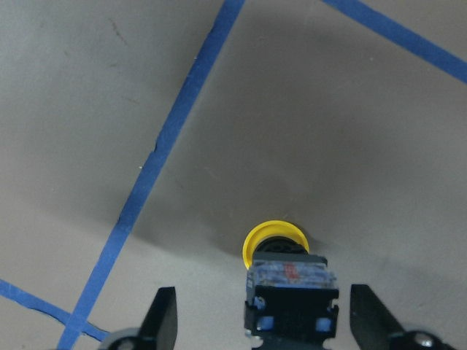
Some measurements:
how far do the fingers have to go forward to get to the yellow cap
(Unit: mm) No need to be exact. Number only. 40
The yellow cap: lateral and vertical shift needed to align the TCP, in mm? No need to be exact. right by 8, then up by 22
